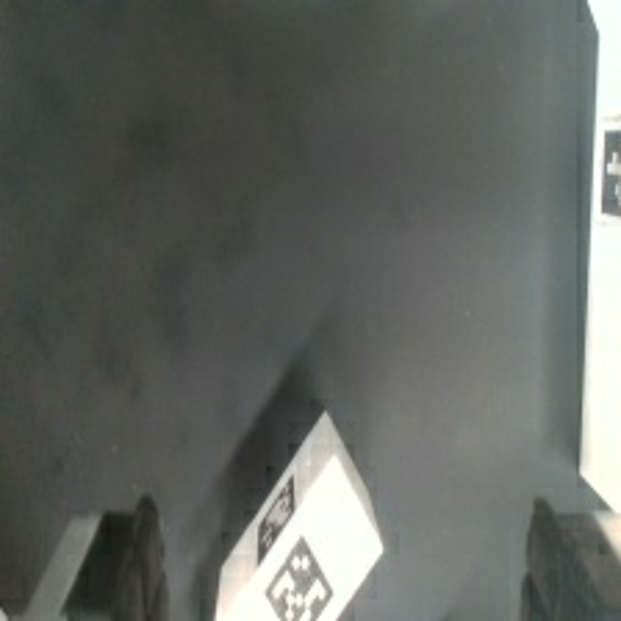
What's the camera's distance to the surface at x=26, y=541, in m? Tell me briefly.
The surface at x=26, y=541 has a depth from the camera of 0.184 m.
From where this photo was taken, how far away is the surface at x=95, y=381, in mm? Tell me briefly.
The surface at x=95, y=381 appears at a camera distance of 181 mm.
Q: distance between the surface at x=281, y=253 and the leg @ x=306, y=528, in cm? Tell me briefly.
The estimated distance from the leg @ x=306, y=528 to the surface at x=281, y=253 is 6.3 cm.
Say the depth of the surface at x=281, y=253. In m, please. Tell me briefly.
Relative to the camera, the surface at x=281, y=253 sits at a depth of 0.184 m.
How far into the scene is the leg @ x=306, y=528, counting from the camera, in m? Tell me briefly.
From where the picture was taken, the leg @ x=306, y=528 is about 0.167 m away.
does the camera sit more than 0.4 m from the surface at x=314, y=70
No.
